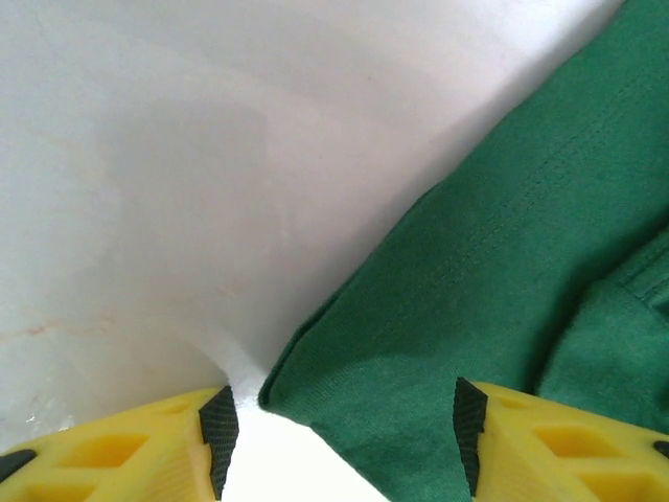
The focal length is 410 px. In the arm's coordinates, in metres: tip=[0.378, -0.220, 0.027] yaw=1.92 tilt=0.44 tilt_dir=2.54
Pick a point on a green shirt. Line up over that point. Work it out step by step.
Green shirt: pixel (502, 283)
Going straight down, the gripper lands at: (337, 396)
Gap right in the image ≈ 0.046 m
Gap up in the image ≈ 0.023 m
Image right, in the arm's axes = (cos(yaw), sin(yaw)) = (cos(1.92), sin(1.92)) = (-0.342, 0.940)
Image up, in the arm's axes = (-sin(yaw), cos(yaw)) = (-0.940, -0.342)
Move = gap right × image right + gap up × image up = 0.046 × (-0.342, 0.940) + 0.023 × (-0.940, -0.342) = (-0.037, 0.035) m
Goal = tip + move = (0.378, -0.220) + (-0.037, 0.035) = (0.341, -0.185) m
Length of the move = √((-0.037)² + 0.035²) = 0.051 m
Lined up before the move (within 0.02 m)? 0.051 ≥ 0.02, so no
